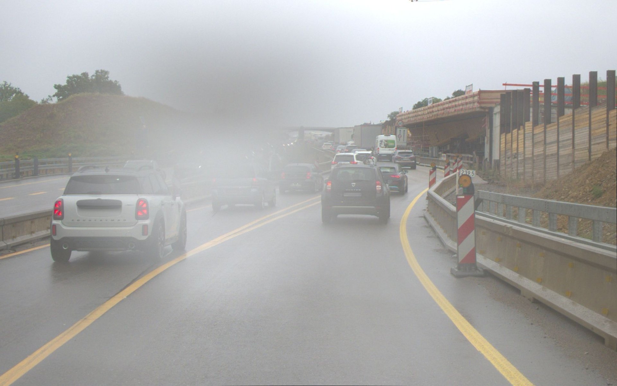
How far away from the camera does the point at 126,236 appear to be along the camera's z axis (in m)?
17.1

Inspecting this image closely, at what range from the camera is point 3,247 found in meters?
20.0

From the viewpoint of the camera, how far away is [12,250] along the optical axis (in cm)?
2056

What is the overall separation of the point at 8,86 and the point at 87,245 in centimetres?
273

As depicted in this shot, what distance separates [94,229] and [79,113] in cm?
181

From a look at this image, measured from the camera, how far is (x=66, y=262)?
1727 centimetres

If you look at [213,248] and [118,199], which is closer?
[118,199]

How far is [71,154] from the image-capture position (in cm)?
1716

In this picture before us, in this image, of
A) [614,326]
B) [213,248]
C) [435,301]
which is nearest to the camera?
[614,326]

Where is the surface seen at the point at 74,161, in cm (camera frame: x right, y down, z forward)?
(-360, -42, 1710)

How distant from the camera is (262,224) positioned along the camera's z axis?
29.4 m

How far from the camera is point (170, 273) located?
1690 centimetres

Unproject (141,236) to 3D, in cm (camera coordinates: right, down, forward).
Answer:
(-257, 73, 1719)

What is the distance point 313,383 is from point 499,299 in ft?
19.8

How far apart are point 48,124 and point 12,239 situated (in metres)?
4.48

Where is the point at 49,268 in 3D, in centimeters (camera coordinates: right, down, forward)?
(-400, 122, 1713)

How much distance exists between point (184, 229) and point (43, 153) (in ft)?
11.3

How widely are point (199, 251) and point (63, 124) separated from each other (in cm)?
440

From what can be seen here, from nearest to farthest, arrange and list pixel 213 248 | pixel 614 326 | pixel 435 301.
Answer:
pixel 614 326, pixel 435 301, pixel 213 248

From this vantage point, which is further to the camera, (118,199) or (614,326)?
(118,199)

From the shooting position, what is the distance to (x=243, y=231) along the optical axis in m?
26.5

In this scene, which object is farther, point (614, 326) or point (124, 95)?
point (124, 95)

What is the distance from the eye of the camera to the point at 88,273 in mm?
17238
